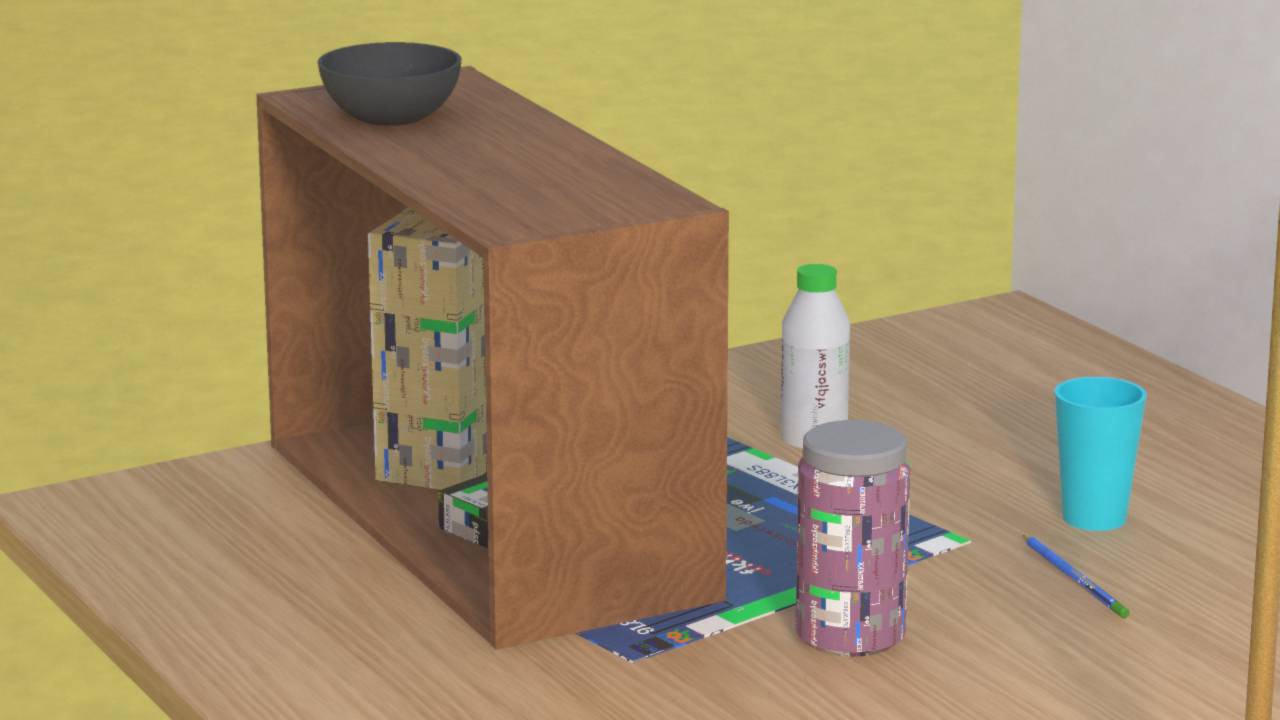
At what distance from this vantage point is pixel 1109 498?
2.384 metres

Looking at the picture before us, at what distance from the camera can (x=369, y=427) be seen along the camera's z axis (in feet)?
8.401

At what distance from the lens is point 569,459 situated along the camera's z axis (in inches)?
85.98

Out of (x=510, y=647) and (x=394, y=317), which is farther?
(x=394, y=317)

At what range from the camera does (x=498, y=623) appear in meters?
2.198

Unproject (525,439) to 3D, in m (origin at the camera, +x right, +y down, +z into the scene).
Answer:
(-0.074, 0.051, 2.164)

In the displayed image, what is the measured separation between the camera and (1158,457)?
8.291 feet

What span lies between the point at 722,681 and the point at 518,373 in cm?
23.9

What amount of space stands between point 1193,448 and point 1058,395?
0.697 feet

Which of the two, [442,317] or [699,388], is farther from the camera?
[442,317]

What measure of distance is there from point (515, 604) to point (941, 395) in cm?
57.1

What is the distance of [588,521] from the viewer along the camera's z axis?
86.83 inches

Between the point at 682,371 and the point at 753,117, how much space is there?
3.670 meters

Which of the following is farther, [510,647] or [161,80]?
[161,80]

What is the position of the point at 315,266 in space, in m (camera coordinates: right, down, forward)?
(-0.243, -0.070, 2.508)

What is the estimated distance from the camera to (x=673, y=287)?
7.151 feet

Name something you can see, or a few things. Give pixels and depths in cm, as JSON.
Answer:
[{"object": "bottle", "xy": [814, 355], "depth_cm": 251.9}, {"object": "pen", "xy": [1077, 577], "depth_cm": 230.2}]

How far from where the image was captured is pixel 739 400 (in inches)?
104.06
